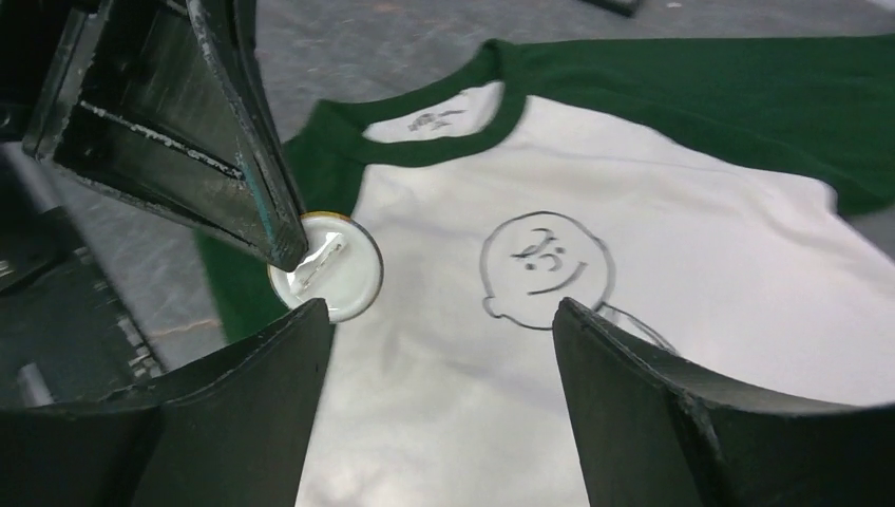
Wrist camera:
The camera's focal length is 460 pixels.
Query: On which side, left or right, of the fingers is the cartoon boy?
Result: right
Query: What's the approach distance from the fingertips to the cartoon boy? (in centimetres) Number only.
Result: 12.3
